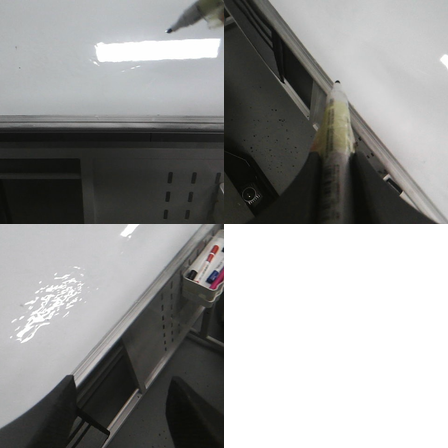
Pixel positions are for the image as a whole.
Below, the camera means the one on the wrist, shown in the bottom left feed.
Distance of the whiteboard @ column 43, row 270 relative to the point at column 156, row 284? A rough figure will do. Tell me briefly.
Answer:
Somewhere around 17 cm.
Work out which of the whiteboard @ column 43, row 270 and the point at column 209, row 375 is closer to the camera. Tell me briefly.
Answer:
The whiteboard @ column 43, row 270.
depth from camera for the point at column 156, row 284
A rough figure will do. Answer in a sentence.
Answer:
The depth is 36 cm.
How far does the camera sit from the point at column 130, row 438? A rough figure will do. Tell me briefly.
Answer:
104 cm or so.
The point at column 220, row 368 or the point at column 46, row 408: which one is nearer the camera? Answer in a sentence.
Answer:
I'd say the point at column 46, row 408.
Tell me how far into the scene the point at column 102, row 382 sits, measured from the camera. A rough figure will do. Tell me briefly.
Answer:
Roughly 48 cm.
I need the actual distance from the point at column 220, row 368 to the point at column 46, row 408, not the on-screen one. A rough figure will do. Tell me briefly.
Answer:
Around 118 cm.
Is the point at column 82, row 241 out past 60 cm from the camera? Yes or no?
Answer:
No
